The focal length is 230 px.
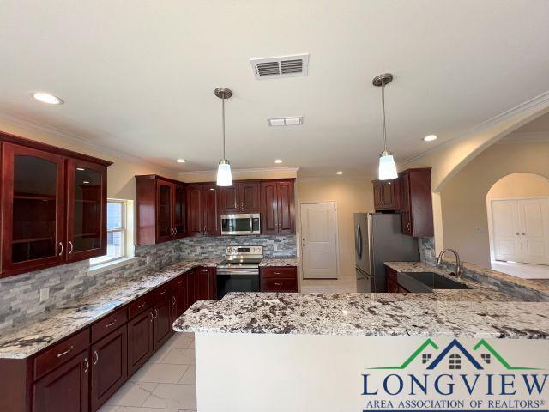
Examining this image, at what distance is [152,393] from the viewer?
7.32 feet

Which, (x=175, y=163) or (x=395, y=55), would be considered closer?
(x=395, y=55)

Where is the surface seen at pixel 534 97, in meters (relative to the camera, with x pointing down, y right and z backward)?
(-0.83, 1.99, -1.78)

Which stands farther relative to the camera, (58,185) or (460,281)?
(460,281)

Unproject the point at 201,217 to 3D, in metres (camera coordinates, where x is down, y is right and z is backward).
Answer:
(0.21, -1.34, -4.26)

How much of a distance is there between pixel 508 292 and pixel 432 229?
47.2 inches

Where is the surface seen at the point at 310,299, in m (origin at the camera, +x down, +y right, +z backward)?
(0.65, 0.25, -1.63)

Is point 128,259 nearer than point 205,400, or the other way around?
point 205,400

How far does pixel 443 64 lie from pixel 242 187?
3.28 m

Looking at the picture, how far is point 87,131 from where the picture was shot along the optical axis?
229 cm

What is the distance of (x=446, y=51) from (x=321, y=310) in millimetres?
1603

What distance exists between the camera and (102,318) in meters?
2.02

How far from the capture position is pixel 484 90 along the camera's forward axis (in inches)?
65.9

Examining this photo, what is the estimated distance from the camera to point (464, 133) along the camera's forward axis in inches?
101

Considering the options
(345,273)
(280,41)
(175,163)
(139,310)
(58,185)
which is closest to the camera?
(280,41)

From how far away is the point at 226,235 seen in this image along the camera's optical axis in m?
4.31

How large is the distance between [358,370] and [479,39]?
1818mm

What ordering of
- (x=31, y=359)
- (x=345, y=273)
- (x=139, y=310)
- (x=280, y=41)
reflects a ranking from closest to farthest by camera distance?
(x=280, y=41) → (x=31, y=359) → (x=139, y=310) → (x=345, y=273)

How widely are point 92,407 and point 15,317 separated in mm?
949

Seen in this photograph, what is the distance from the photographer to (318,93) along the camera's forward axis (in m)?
1.67

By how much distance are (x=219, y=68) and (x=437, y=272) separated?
11.2 feet

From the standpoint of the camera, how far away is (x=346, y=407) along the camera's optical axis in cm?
126

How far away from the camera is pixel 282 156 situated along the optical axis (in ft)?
11.4
